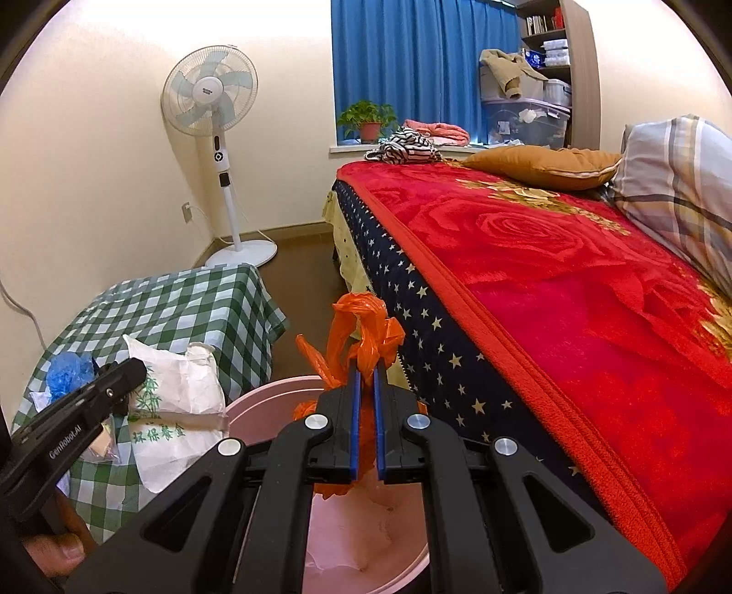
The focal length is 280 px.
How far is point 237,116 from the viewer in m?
0.948

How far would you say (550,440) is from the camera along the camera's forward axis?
0.347 ft

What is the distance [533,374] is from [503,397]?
0.86 inches

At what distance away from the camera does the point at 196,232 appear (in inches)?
48.85

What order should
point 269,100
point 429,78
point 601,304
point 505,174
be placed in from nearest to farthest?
point 601,304, point 505,174, point 269,100, point 429,78

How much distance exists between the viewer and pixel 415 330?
0.259 metres

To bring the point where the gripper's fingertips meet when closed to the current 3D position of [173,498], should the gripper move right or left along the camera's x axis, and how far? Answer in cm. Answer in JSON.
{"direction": "left", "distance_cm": 4.7}

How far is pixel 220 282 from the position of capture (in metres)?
0.478

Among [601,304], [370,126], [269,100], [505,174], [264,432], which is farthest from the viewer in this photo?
[370,126]

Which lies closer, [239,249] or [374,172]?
[374,172]

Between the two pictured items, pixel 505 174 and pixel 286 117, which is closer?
pixel 505 174

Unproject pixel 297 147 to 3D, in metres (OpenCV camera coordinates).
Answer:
(-0.360, -0.807, 1.303)

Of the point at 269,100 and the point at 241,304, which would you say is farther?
the point at 269,100

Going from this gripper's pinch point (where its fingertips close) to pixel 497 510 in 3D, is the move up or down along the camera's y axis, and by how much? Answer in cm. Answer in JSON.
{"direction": "down", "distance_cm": 1.7}

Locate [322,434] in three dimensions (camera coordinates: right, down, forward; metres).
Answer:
(-0.012, 0.038, 0.073)

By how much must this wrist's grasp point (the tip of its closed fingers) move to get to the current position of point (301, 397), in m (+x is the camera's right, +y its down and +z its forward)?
(-0.074, 0.075, 0.174)

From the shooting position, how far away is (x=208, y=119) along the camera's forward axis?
3.017 feet

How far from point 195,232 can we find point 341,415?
4.845 feet

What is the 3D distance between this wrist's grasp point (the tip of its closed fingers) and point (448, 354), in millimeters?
96

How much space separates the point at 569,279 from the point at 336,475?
0.236 metres

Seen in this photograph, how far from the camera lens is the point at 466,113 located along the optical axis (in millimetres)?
1841

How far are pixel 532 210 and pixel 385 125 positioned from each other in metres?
1.578

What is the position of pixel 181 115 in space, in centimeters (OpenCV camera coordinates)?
(-79.3, -79.8, 81.8)

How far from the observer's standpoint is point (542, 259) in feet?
0.741

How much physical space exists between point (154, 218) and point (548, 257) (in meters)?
1.187

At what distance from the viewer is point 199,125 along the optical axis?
2.999ft

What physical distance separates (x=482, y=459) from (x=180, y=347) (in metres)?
0.394
